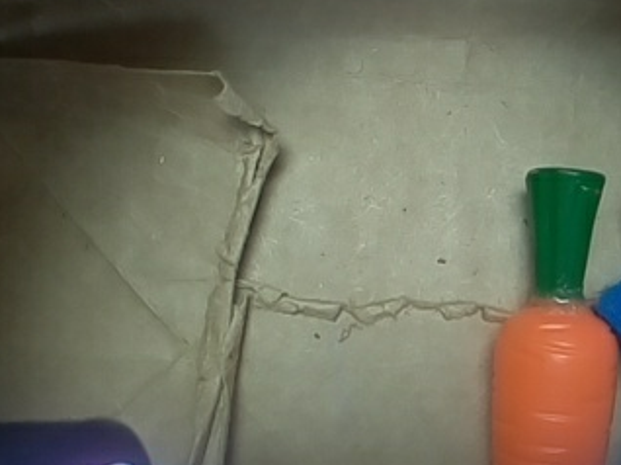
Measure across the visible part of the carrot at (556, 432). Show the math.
Real size ≈ 2.7 cm
Endpoints: (492, 429), (609, 436)
Size in pixels = √((609 − 492)² + (436 − 429)²) = 117 px
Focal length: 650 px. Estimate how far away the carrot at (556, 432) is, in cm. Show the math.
Depth = focal length × real size / size in pixels = 650 × 2.7 / 117 = 15.0 cm
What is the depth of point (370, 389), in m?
0.164
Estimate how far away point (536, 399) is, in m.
0.146
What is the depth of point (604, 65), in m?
0.174
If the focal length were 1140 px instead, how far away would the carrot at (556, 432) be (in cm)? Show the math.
Depth = focal length × real size / size in pixels = 1140 × 2.7 / 117 = 26.3 cm
